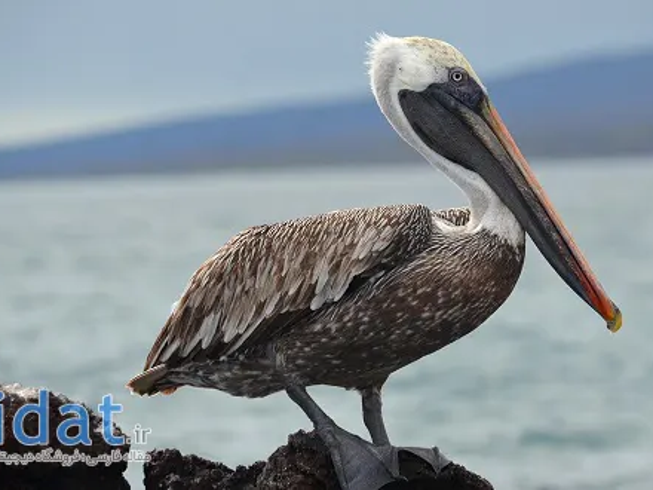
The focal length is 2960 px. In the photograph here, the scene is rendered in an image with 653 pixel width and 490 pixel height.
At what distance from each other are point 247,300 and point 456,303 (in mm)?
822

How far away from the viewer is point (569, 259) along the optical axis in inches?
402

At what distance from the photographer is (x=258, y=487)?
32.7 feet

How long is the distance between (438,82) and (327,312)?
3.12 feet

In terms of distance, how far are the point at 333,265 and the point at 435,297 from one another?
42 centimetres

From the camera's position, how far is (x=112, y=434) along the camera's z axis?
390 inches

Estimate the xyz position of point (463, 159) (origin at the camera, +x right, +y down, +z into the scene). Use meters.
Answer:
(0.48, -0.30, 10.43)

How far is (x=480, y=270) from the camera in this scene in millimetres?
9907

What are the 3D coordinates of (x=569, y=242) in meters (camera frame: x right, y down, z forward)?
(0.83, -0.01, 10.18)

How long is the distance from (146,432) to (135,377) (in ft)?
0.99

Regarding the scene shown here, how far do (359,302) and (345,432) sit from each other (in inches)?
18.3

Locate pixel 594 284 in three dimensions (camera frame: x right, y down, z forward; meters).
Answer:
(0.92, 0.14, 10.17)

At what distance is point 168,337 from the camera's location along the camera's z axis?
1050 centimetres

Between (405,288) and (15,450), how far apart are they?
4.60 feet

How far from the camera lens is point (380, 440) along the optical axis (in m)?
10.7

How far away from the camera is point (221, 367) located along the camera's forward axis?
10.4 meters

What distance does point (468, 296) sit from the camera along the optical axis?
9.87m

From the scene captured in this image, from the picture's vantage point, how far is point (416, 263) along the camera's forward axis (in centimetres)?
997
